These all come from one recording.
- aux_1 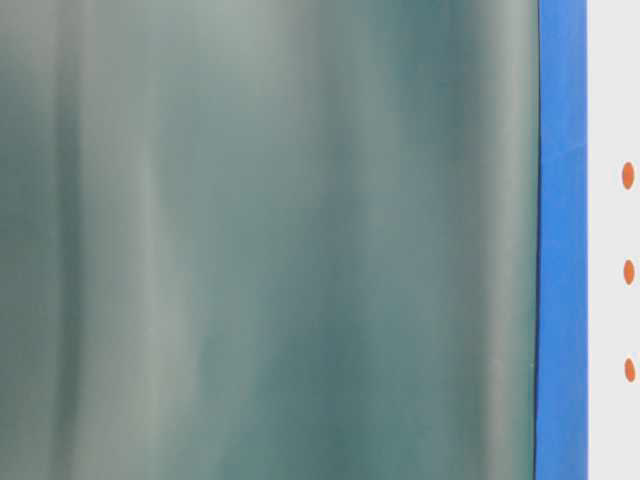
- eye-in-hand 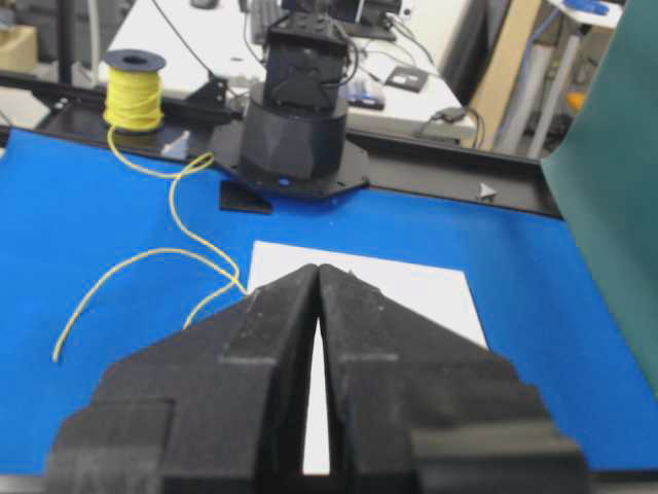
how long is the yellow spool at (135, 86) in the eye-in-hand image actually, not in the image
10.9 centimetres
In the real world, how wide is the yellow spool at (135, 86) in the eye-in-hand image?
6.8 centimetres
